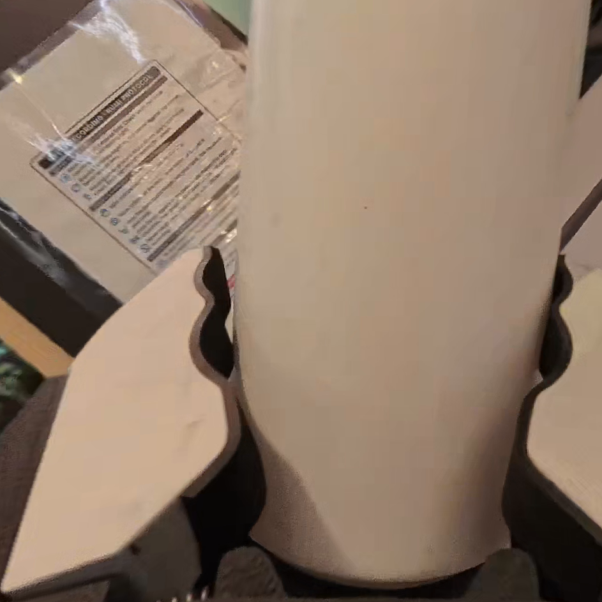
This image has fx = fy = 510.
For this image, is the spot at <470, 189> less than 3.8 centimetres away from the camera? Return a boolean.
false
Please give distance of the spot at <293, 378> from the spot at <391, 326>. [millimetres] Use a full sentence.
distance from the spot at <293, 378> to the spot at <391, 326> is roughly 21 millimetres
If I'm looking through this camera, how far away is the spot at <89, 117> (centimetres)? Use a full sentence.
The spot at <89, 117> appears at a camera distance of 43.3 centimetres.
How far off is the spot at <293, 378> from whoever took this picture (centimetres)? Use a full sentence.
The distance from the camera to the spot at <293, 378> is 9.4 centimetres.
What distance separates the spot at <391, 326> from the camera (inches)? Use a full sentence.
From where the picture was taken, the spot at <391, 326> is about 3.3 inches away.
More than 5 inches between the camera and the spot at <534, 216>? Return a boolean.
false
